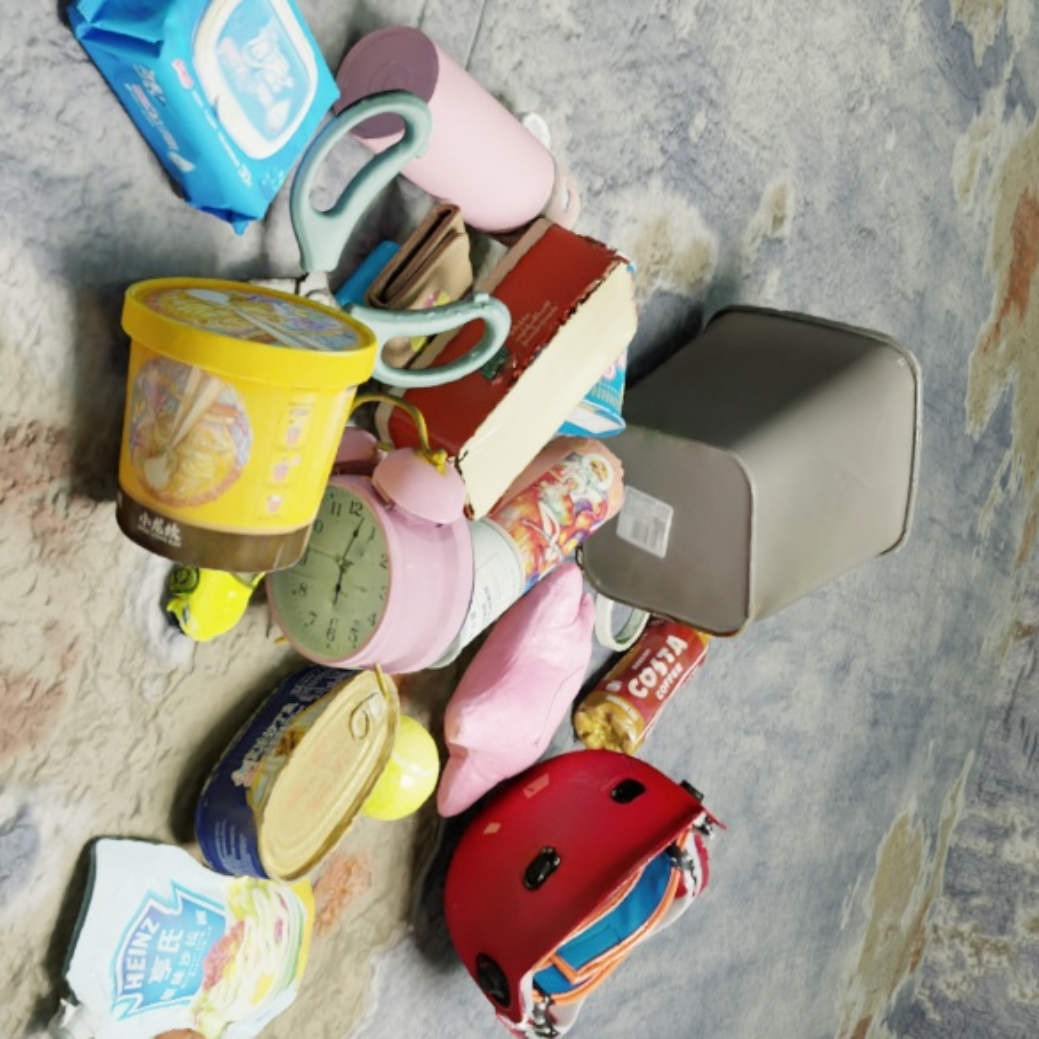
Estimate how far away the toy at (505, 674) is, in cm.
113.0
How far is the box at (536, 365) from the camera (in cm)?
94.7
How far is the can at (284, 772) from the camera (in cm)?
92.1
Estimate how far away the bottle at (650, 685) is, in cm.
134.7
